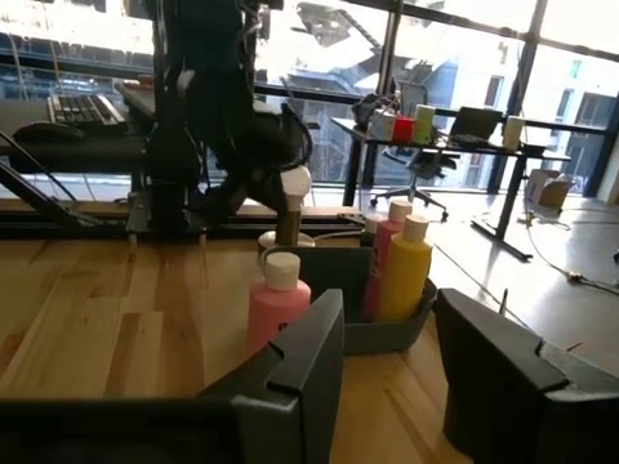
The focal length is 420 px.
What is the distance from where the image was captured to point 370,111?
2575 millimetres

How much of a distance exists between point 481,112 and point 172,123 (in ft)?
7.935

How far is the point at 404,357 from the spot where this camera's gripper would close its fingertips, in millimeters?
414

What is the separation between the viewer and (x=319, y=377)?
69 millimetres

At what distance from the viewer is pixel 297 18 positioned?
331.7 centimetres

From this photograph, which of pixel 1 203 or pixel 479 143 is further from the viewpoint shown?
pixel 479 143

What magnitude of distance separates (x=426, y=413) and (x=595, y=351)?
2084 millimetres

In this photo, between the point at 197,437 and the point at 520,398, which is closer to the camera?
the point at 197,437

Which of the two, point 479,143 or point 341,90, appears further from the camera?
point 341,90

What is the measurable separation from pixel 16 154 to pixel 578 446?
100.7 cm

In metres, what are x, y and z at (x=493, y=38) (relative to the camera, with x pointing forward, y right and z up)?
(3.664, 1.695, 1.796)

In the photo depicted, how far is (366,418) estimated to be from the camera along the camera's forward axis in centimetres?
40.0

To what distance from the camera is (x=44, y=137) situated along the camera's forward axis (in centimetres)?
95.3

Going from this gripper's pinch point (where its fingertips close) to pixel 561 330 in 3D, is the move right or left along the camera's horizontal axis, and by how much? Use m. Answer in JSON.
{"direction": "right", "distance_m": 1.337}

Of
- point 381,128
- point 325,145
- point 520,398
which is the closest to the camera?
point 520,398

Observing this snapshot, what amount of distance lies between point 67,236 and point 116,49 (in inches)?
117.12

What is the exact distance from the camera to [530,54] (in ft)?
12.549

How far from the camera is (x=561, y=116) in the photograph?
4.292m

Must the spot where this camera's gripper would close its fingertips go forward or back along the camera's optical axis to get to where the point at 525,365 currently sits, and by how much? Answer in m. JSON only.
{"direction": "back", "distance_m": 0.045}

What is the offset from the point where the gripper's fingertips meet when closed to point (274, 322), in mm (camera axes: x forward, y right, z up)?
(223, -50, -52)

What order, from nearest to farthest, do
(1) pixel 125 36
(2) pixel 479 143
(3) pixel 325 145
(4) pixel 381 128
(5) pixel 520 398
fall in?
(5) pixel 520 398, (4) pixel 381 128, (2) pixel 479 143, (1) pixel 125 36, (3) pixel 325 145

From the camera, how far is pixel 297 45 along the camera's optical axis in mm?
3391

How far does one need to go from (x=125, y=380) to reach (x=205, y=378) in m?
0.074

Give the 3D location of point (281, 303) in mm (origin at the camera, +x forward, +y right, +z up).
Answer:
(328, -20, -55)

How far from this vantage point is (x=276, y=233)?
2.367ft

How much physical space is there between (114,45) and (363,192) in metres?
2.263

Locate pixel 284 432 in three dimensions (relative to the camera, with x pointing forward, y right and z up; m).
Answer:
(0.049, -0.003, -0.024)
